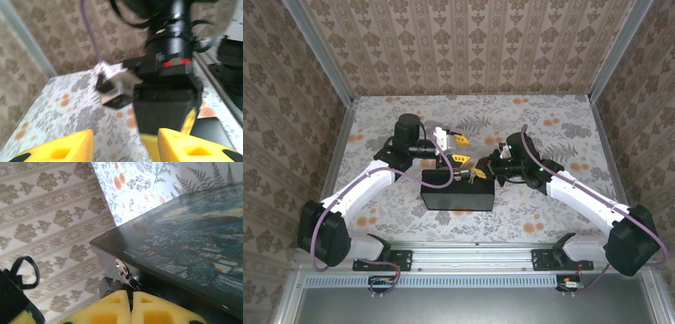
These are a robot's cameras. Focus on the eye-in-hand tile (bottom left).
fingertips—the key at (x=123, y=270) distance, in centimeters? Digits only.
4.3
